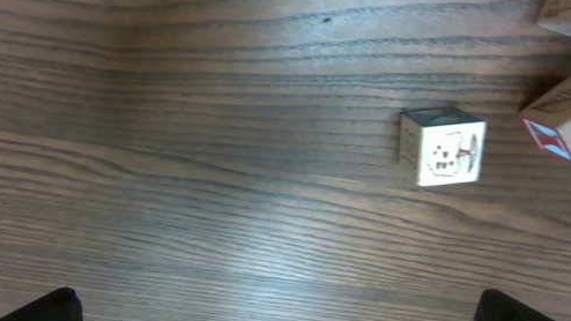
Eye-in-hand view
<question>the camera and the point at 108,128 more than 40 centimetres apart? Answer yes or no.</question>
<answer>No</answer>
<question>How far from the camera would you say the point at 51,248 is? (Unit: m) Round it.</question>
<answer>Close to 0.22 metres.</answer>
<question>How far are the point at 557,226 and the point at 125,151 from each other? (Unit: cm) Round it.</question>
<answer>It comes to 26 centimetres.</answer>
